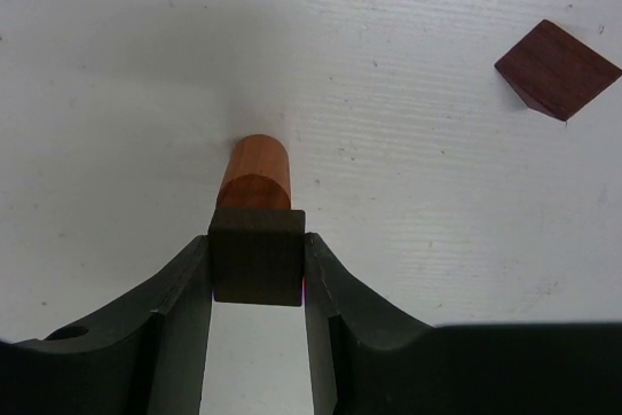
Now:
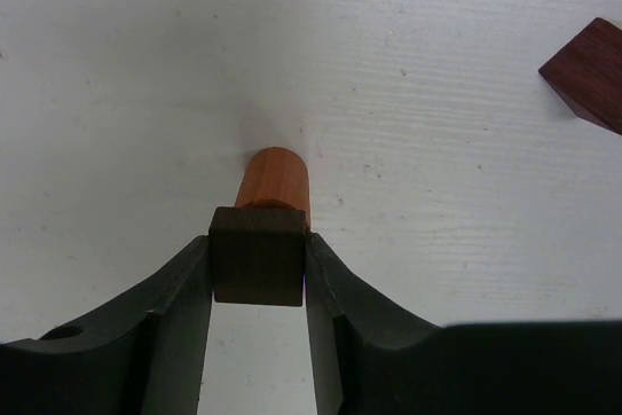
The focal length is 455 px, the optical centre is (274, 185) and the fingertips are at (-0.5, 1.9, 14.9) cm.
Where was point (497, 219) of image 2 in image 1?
[458, 200]
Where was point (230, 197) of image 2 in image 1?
[216, 179]
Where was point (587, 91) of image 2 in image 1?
[535, 83]
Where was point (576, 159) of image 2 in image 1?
[528, 146]
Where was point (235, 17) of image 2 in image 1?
[224, 10]
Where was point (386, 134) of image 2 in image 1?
[359, 120]
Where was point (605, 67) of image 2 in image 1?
[550, 62]
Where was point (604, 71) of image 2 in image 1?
[549, 66]
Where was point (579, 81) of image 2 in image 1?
[528, 75]
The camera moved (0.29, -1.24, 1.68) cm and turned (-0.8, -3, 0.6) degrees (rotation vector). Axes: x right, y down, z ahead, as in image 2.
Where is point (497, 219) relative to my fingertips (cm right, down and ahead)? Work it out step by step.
Same point in image 1: (458, 200)
Lens distortion: small
Corrected for the turn = (458, 200) rotated by (0.8, 3, -0.6) degrees = (486, 192)
Disparity in y = 192 - 219 = -27 px
Pixels from centre = 192 - 185 = 7 px
Depth = (focal length * move down - pixels from centre * move ahead) / disparity = (455 * (-1.24) - 7 * 1.68) / (-27) = (-564.2 - 11.76) / (-27) = -575.96 / (-27) = 21.3 cm
Right of the camera = (x - centre x) * depth / focal length = (497 - 274) * 21.3 / 455 = 10.4 cm
Down from the camera = (y - centre y) * depth / focal length = (219 - 185) * 21.3 / 455 = 1.6 cm
Offset = (right, down, depth) - fingertips = (10.4, 1.6, 21.3) - (-0.5, 1.9, 14.9) = (10.9, -0.3, 6.4) cm
If I closed now, would that point be between the fingertips? no
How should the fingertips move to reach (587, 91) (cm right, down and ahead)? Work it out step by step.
Same point in image 1: (535, 83)
Lens distortion: small
Corrected for the turn = (535, 83) rotated by (0.8, 3, -0.6) degrees = (567, 70)
Disparity in y = 70 - 91 = -21 px
Pixels from centre = 70 - 185 = -115 px
Depth = (focal length * move down - pixels from centre * move ahead) / disparity = (455 * (-1.24) - (-115) * 1.68) / (-21) = (-564.2 - (-193.2)) / (-21) = -371 / (-21) = 17.7 cm
Right of the camera = (x - centre x) * depth / focal length = (587 - 274) * 17.7 / 455 = 12.2 cm
Down from the camera = (y - centre y) * depth / focal length = (91 - 185) * 17.7 / 455 = -3.7 cm
Offset = (right, down, depth) - fingertips = (12.2, -3.7, 17.7) - (-0.5, 1.9, 14.9) = (12.7, -5.6, 2.8) cm
If I closed now, would that point be between the fingertips? no
